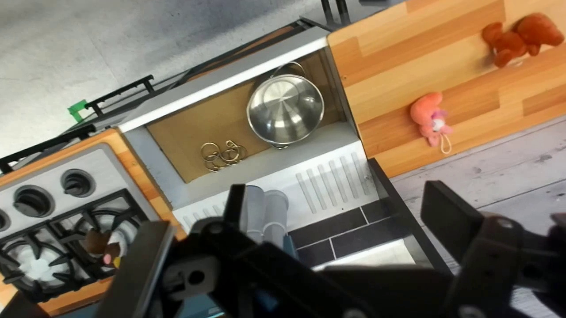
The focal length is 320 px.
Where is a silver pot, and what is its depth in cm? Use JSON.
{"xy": [285, 111], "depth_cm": 53.1}
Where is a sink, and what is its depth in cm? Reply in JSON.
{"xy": [247, 177], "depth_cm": 53.1}
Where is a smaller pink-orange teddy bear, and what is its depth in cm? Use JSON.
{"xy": [427, 111], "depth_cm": 44.6}
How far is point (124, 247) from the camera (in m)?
0.513
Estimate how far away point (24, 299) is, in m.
0.608
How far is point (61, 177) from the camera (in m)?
0.483
